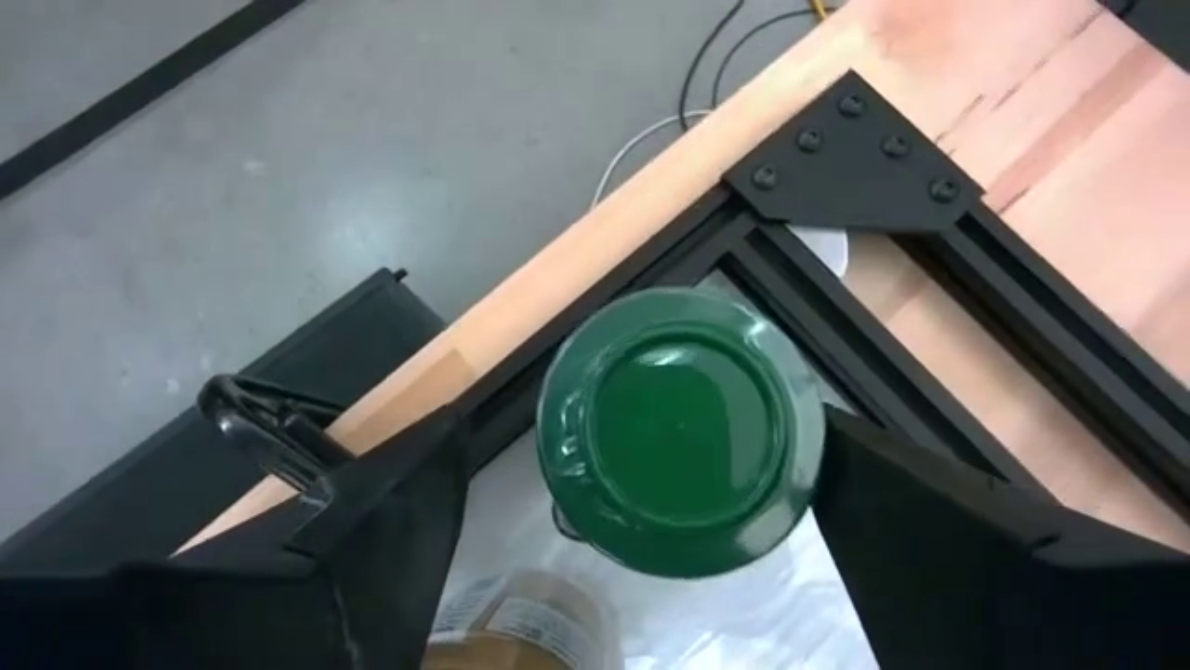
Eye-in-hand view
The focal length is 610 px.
Measured across, the green-lidded jar seen at (679, 408) comes to 46 millimeters.
The distance from the camera to the green-lidded jar seen at (679, 408) is 98 millimeters.
